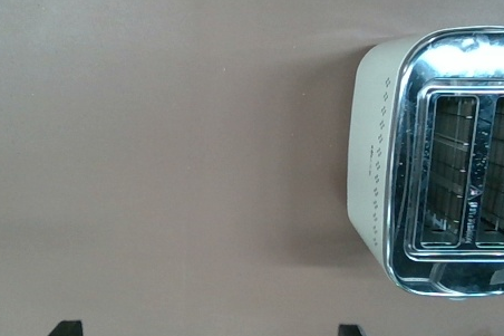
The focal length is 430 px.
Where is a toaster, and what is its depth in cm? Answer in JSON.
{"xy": [458, 109], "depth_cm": 39.4}
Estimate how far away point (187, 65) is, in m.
0.541
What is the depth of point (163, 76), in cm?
54.4
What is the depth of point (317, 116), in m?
0.555
